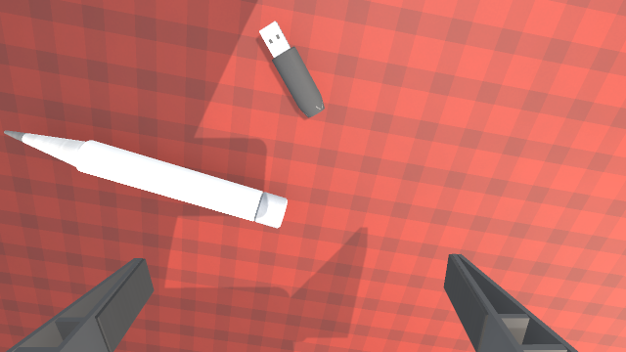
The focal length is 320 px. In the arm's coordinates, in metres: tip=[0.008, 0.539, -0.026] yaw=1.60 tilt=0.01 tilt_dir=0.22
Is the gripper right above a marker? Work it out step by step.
Marker: at (161, 178)
Where the gripper would land: (303, 193)
Gap right in the picture ≈ -0.067 m
Gap up in the picture ≈ 0.017 m
Picture right, in the arm's axes = (cos(yaw), sin(yaw)) = (cos(1.60), sin(1.60)) = (-0.029, 1.000)
Picture up, in the arm's axes = (-sin(yaw), cos(yaw)) = (-1.000, -0.029)
Move = gap right · picture right + gap up · picture up = -0.067 · (-0.029, 1.000) + 0.017 · (-1.000, -0.029) = (-0.015, -0.067) m
Goal = tip + move = (0.008, 0.539) + (-0.015, -0.067) = (-0.007, 0.472) m
Distance to move = √((-0.015)² + (-0.067)²) = 0.069 m
Lined up (within 0.02 m)? 0.069 ≥ 0.02, so no
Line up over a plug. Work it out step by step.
Plug: at (292, 70)
Where the gripper would land: (303, 193)
Gap right in the picture ≈ -0.001 m
Gap up in the picture ≈ 0.064 m
Picture right, in the arm's axes = (cos(yaw), sin(yaw)) = (cos(1.60), sin(1.60)) = (-0.029, 1.000)
Picture up, in the arm's axes = (-sin(yaw), cos(yaw)) = (-1.000, -0.029)
Move = gap right · picture right + gap up · picture up = -0.001 · (-0.029, 1.000) + 0.064 · (-1.000, -0.029) = (-0.064, -0.003) m
Goal = tip + move = (0.008, 0.539) + (-0.064, -0.003) = (-0.056, 0.536) m
Distance to move = √((-0.064)² + (-0.003)²) = 0.064 m
Already lined up (within 0.02 m)? 0.064 ≥ 0.02, so no
